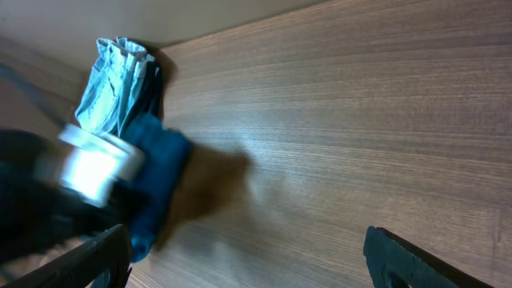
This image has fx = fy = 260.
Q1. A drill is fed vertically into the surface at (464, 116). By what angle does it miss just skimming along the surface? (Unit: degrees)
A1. 90 degrees

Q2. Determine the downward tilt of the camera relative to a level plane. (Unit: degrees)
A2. 53 degrees

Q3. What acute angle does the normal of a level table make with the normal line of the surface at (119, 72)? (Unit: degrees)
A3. 17 degrees

